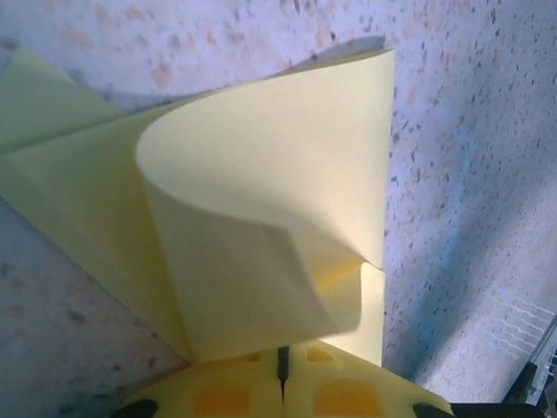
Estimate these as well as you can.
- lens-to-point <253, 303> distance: 8.1cm
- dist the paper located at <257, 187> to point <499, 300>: 24.3cm
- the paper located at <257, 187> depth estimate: 7.3cm
